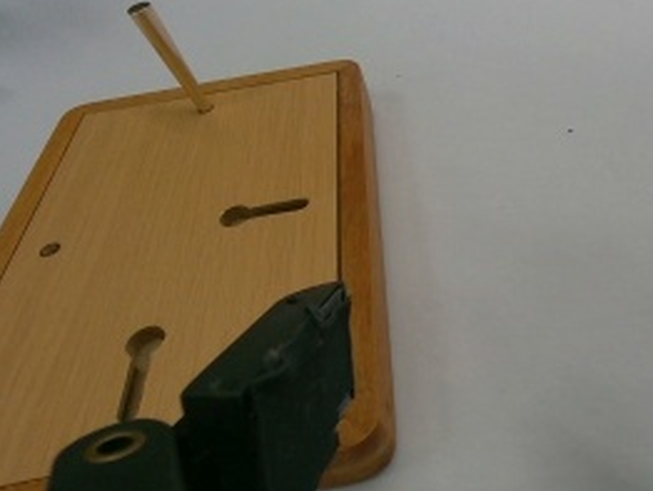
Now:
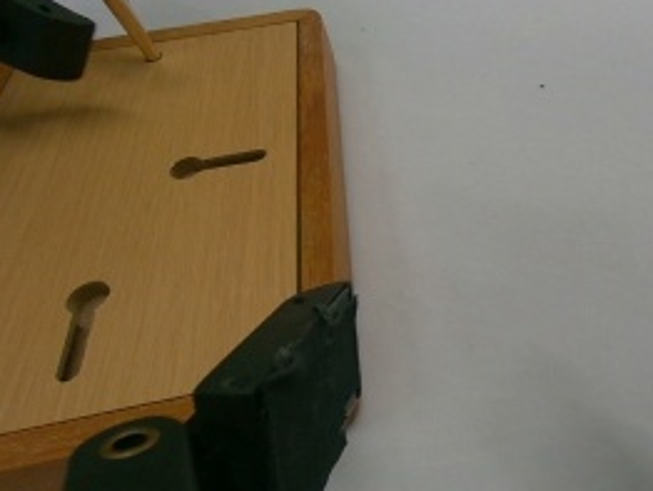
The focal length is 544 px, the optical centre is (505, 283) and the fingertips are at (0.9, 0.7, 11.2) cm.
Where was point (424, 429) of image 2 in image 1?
[455, 474]
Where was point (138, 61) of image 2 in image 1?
[191, 112]
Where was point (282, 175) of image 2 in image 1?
[324, 223]
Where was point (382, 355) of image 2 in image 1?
[416, 399]
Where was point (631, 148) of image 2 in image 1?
out of view
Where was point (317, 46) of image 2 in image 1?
[356, 96]
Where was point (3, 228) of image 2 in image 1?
[70, 273]
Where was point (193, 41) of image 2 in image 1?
[240, 93]
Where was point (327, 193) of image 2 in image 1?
[366, 240]
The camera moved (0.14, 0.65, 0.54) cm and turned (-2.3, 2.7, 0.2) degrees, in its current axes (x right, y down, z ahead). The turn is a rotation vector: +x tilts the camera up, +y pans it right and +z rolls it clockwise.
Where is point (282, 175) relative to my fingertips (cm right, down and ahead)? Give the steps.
Match in image 1: (324, 223)
Lens distortion: small
Corrected for the turn = (324, 223) rotated by (2.3, -2.7, -0.2) degrees = (294, 200)
Shift in y = 200 − 175 = 25 px
Pixels from centre = 200 − 283 = -83 px
Depth = (focal length × move down − pixels from centre × move ahead) / shift = (544 × 0.65 − (-83) × 0.54) / 25 = (353.6 − (-44.82)) / 25 = 398.42 / 25 = 15.9 cm
Right of the camera = (x − centre x) × depth / focal length = (282 − 505) × 15.9 / 544 = -6.5 cm
Down from the camera = (y − centre y) × depth / focal length = (175 − 283) × 15.9 / 544 = -3.2 cm
From the fingertips = (right, down, depth) − fingertips = (-6.5, -3.2, 15.9) − (0.9, 0.7, 11.2) = (-7.4, -3.9, 4.7) cm
Would closing now pinch that exact spot? no
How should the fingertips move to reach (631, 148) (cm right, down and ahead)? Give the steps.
Match in image 1: out of view, so can't triangulate
Depth ≈ 19.1 cm
Right of the camera = (x − centre x) × depth / focal length = (631 − 505) × 19.1 / 544 = 4.4 cm
Down from the camera = (y − centre y) × depth / focal length = (148 − 283) × 19.1 / 544 = -4.7 cm
From the fingertips = (right, down, depth) − fingertips = (4.4, -4.7, 19.1) − (0.9, 0.7, 11.2) = (3.5, -5.4, 7.9) cm
Would closing now pinch that exact spot? no
